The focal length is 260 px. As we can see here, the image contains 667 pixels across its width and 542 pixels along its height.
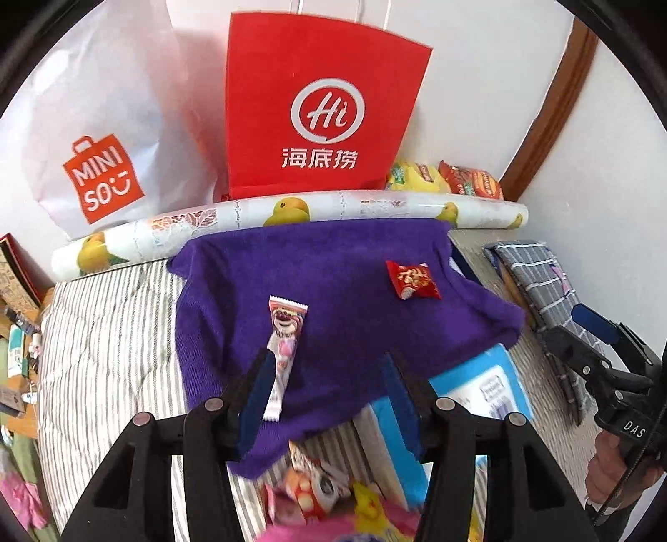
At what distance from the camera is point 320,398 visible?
0.677ft

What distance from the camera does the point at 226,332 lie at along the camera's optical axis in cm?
22.1

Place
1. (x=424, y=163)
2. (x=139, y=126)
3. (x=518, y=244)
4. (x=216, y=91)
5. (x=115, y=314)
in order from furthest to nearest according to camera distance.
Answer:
1. (x=424, y=163)
2. (x=518, y=244)
3. (x=216, y=91)
4. (x=115, y=314)
5. (x=139, y=126)

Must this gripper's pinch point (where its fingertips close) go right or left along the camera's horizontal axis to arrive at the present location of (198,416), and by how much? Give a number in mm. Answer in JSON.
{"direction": "left", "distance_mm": 41}

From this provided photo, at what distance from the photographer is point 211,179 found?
28.7 cm

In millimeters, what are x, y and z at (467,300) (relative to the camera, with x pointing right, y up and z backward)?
(182, -14, -301)

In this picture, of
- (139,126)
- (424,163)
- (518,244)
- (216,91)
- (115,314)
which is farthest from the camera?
(424,163)

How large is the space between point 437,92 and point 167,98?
423 millimetres

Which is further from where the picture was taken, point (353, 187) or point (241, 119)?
point (353, 187)

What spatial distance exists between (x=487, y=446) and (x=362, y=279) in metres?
0.244

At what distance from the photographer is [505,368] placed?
190 mm

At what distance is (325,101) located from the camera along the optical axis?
0.224 metres

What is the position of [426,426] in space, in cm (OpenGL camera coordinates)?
(3.1, -4.3, -6.9)

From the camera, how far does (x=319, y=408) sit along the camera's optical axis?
17.8cm

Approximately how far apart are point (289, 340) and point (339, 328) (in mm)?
63

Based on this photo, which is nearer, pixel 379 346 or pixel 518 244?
pixel 379 346

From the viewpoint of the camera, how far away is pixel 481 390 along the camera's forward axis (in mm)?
175

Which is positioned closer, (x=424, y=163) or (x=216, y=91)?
(x=216, y=91)

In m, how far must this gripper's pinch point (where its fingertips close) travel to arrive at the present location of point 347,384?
0.107

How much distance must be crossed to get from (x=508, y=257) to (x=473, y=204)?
0.356 ft

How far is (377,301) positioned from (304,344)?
0.313 feet

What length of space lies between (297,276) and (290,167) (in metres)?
0.138

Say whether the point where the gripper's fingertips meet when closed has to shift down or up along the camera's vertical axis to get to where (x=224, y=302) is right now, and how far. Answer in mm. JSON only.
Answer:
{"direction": "up", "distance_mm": 22}

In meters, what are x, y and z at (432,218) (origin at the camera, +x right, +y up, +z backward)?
(0.155, 0.106, -0.349)

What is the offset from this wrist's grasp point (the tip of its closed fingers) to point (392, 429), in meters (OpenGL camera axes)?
(0.044, -0.060, -0.022)

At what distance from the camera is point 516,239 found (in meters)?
0.457

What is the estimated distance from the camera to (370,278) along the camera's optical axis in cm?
29.8
